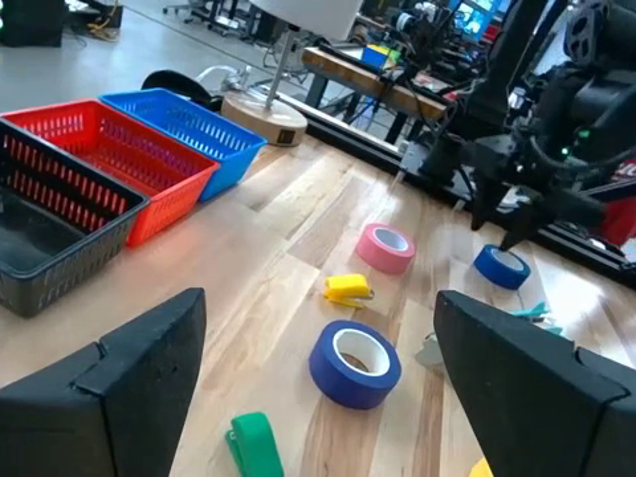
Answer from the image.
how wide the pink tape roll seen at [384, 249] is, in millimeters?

59 mm.

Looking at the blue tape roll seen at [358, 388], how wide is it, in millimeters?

59 mm.

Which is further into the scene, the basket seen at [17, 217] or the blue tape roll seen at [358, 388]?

The basket.

